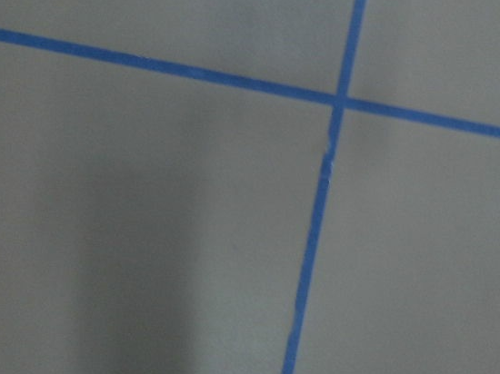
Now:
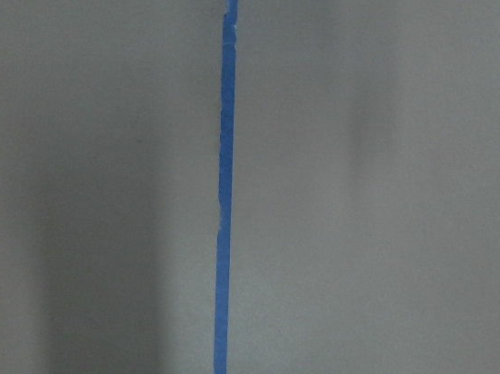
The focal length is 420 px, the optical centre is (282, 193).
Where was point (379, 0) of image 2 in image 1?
[453, 156]
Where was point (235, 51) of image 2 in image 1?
[328, 183]
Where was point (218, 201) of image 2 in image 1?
[295, 307]
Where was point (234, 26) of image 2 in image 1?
[330, 163]
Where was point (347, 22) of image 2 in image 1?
[425, 170]
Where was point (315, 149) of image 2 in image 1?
[384, 273]
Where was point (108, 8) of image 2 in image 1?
[229, 135]
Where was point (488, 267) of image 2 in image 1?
out of view
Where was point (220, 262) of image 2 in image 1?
[288, 362]
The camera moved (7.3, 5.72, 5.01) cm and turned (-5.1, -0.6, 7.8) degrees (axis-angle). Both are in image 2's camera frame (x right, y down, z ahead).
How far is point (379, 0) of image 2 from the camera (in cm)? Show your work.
Same point in image 1: (453, 156)
Lens distortion: small
Corrected for the turn = (453, 156) rotated by (5.1, 0.6, -7.8) degrees = (451, 94)
Disparity in y = 94 - 0 = 94 px
Pixels from centre = 94 - 193 = -99 px
Depth = (focal length * move down - pixels from centre * move ahead) / disparity = (420 * 5.72 - (-99) * 5.01) / 94 = (2402.4 - (-495.99)) / 94 = 2898.39 / 94 = 30.8 cm
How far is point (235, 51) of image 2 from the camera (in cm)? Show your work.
Same point in image 1: (328, 183)
Lens distortion: small
Corrected for the turn = (328, 183) rotated by (5.1, 0.6, -7.8) degrees = (328, 139)
Disparity in x = 328 - 235 = 93 px
Pixels from centre = 328 - 282 = 46 px
Depth = (focal length * move right - pixels from centre * move ahead) / disparity = (420 * 7.3 - 46 * 5.01) / 93 = (3066 - 230.46) / 93 = 2835.54 / 93 = 30.5 cm
